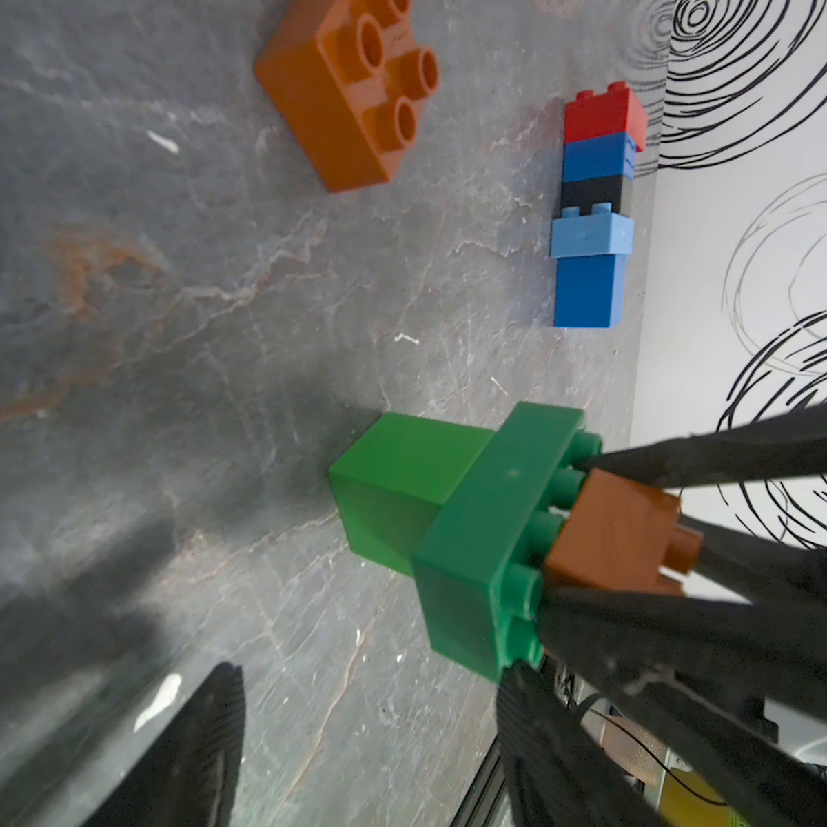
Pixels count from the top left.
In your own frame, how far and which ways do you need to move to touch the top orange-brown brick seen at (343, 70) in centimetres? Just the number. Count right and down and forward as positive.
(-0.5, -10.5, 5.1)
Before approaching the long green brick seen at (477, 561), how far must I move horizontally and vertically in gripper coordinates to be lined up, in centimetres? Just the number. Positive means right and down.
(2.2, -2.1)
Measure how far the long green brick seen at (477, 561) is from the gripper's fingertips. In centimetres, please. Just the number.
3.2
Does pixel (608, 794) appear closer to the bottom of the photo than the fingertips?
yes
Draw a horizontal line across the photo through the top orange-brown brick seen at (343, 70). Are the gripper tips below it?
yes
